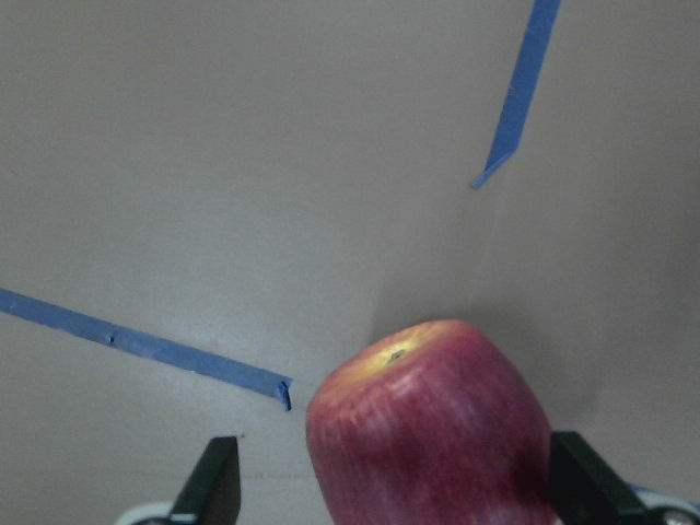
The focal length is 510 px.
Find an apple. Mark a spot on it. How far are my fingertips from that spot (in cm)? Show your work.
Where the fingertips would meet: at (389, 445), depth ≈ 16.0 cm
Apple: at (429, 431), depth ≈ 15.1 cm
Forward = object depth - fingertip depth = 15.1 - 16.0 = -0.9 cm
Right of the fingertips ≈ 1.1 cm
Down from the fingertips ≈ -0.8 cm
Distance = √(forward² + right² + down²) = √((-0.9)² + 1.1² + (-0.8)²) = 1.6 cm
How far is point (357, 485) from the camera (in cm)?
15.5
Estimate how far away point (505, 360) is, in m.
0.187
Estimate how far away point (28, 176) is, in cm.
22.9
